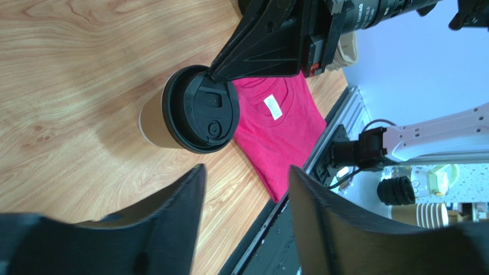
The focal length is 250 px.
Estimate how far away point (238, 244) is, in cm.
38.7
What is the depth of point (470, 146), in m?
0.391
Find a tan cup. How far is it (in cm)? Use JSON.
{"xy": [423, 215], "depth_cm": 78.0}
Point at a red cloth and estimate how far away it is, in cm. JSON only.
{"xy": [276, 141], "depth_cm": 45.1}
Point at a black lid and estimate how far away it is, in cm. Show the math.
Location: (201, 104)
Edges: (194, 65), (207, 153)
Span in pixels = √((207 − 194)² + (153 − 65)²) = 89 px
Real span ≈ 8.6 cm
Distance = focal length × real span / span in pixels = 250 × 8.6 / 89 = 24.2 cm
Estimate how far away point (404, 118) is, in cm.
80.1
